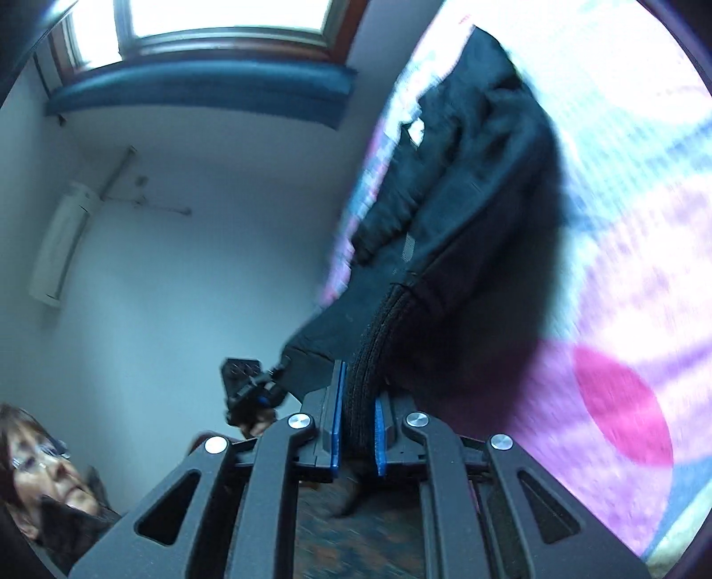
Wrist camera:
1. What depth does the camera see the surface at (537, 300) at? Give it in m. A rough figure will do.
about 0.13 metres
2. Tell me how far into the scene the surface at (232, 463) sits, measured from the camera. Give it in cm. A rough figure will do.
about 6 centimetres
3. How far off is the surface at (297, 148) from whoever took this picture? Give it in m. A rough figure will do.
about 1.18 metres
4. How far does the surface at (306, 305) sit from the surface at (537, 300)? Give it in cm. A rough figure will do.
about 127 centimetres
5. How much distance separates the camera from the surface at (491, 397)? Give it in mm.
about 141 millimetres
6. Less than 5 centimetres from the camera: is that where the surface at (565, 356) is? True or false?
false
